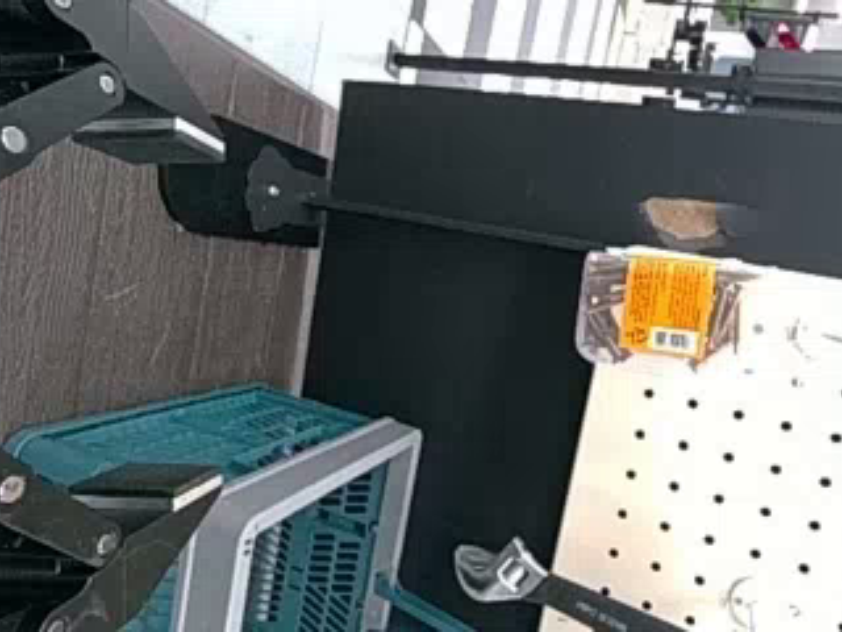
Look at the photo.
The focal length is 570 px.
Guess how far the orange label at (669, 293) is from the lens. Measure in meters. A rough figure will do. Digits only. 0.30
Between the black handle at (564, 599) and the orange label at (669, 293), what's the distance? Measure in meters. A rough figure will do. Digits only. 0.18
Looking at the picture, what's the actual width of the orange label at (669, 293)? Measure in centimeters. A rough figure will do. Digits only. 4
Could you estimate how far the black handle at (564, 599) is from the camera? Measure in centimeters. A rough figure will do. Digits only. 32
